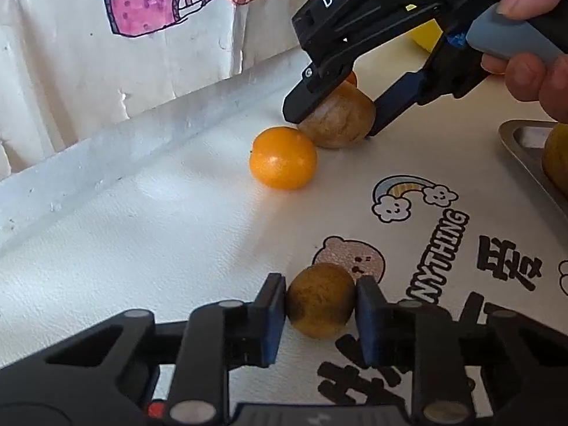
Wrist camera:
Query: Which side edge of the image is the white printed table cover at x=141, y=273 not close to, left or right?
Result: Right
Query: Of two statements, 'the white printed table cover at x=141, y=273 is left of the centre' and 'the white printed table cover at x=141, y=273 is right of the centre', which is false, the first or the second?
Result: The second
